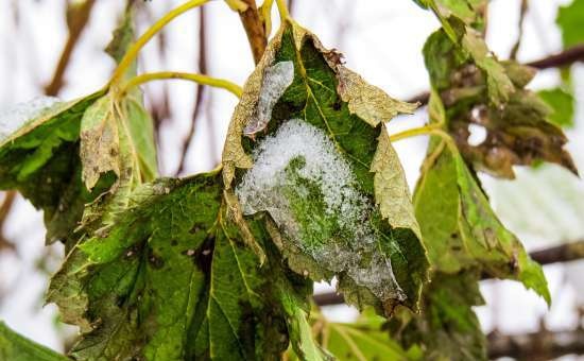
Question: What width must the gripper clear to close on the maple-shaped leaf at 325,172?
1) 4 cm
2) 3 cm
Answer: 1

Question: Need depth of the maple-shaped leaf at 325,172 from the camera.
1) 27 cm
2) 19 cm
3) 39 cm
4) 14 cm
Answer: 1

